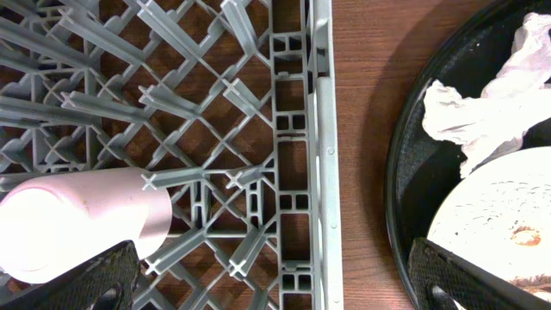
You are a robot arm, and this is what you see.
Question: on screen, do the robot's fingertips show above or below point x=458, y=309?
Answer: above

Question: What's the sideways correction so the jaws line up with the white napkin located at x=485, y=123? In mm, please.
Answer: right 158 millimetres

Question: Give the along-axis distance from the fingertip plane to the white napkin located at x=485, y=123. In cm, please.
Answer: 12.7 centimetres

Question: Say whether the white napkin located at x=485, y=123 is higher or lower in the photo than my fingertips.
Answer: higher

